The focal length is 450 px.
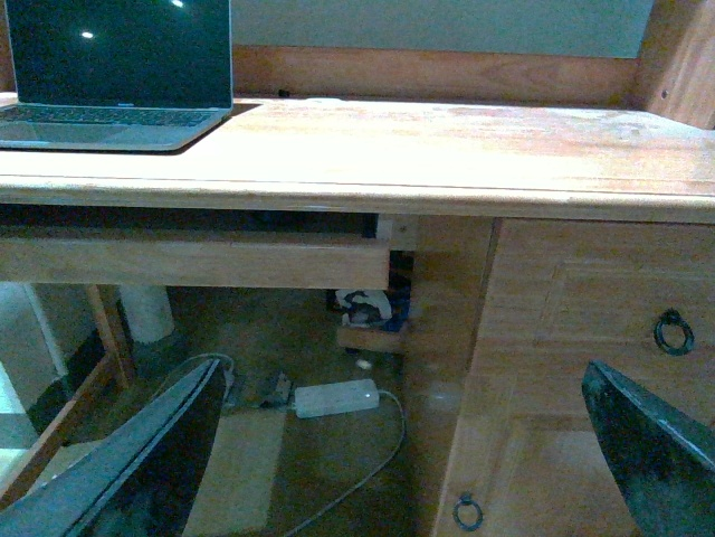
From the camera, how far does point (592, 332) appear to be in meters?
0.457

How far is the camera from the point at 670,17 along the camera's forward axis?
700mm

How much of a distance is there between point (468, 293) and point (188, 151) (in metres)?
0.335

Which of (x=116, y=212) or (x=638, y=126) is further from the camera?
(x=638, y=126)

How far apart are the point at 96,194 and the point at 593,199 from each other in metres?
0.420

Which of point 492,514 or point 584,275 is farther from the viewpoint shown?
point 492,514

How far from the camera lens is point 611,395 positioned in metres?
0.091

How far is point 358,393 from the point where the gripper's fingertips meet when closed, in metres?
1.057

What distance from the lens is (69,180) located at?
37.4 cm

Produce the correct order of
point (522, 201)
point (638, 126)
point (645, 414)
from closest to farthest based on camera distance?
point (645, 414) < point (522, 201) < point (638, 126)

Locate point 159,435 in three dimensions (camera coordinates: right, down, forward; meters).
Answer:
(-0.033, 0.027, 0.074)

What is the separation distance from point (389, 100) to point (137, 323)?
778 mm

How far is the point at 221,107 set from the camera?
63.1cm

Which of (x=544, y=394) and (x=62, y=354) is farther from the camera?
(x=62, y=354)

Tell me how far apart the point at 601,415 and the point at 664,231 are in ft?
1.244

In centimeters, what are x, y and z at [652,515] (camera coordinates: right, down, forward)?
(5.4, 4.4, 8.1)

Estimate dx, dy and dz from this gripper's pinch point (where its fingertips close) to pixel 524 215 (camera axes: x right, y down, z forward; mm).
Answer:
(137, -73, 284)

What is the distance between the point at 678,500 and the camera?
2.94 inches

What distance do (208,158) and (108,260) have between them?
0.134 meters

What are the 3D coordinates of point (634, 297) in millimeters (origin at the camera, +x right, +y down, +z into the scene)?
(271, 23, 433)

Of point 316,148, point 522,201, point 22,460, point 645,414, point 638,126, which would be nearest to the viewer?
point 645,414

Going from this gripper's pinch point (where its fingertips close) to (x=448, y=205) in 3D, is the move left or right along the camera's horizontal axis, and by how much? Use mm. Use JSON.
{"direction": "right", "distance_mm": 69}

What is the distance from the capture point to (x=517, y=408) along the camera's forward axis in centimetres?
52.3

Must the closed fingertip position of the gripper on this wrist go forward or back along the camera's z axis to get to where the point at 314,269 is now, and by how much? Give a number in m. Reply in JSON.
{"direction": "forward", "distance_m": 0.306}

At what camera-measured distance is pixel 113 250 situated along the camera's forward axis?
39.9 centimetres

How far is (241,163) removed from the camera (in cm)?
42.6

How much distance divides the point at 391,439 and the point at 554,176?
78.8cm
